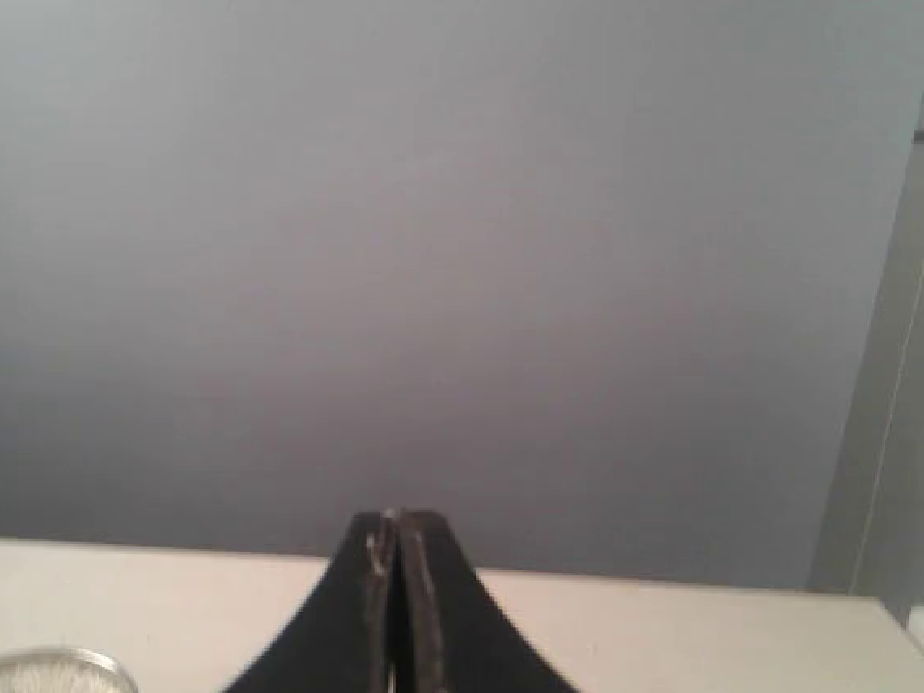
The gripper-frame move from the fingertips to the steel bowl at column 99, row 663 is 18.3 centimetres left, 27.9 centimetres down and 29.9 centimetres forward.
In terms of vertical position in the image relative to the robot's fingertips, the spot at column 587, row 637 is further down.
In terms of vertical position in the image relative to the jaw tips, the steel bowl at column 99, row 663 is further down.
